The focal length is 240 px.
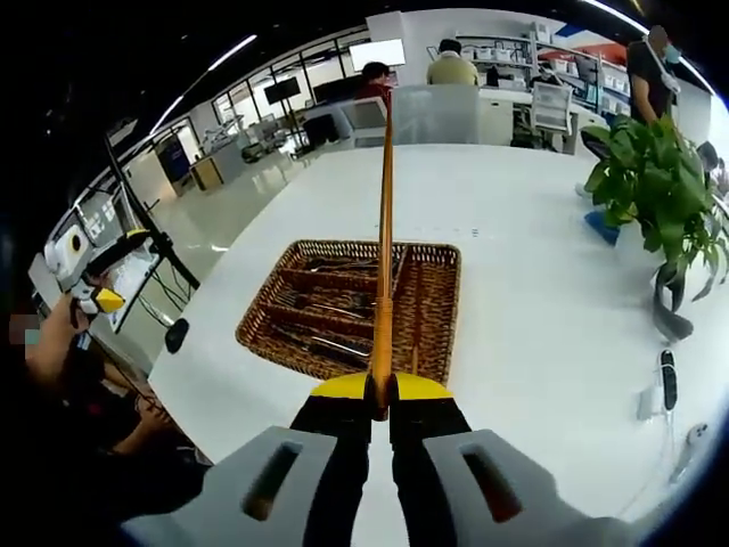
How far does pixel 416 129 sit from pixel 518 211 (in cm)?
74.4

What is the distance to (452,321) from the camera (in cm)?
31.5

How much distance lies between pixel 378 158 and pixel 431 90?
1.532 ft

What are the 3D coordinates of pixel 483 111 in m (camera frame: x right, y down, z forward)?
(1.140, -1.678, 2.015)

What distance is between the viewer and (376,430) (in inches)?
10.41

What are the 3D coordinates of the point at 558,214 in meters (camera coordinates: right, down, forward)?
(0.464, -0.133, 0.479)

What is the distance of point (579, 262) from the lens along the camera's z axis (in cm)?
38.5

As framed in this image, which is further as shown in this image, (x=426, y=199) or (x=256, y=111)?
(x=256, y=111)

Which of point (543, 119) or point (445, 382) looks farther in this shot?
point (543, 119)

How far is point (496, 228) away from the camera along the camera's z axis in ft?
1.593

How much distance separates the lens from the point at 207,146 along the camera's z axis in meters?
3.929

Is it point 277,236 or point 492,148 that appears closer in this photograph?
point 277,236

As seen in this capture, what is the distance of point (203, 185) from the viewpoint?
13.599ft

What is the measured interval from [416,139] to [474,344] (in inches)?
40.28

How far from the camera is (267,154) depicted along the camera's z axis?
478.3 cm

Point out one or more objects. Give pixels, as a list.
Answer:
- potted green plant (655, 182)
- tray (447, 331)

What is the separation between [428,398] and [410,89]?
1.230m

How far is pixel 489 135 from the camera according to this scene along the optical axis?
2.203 metres
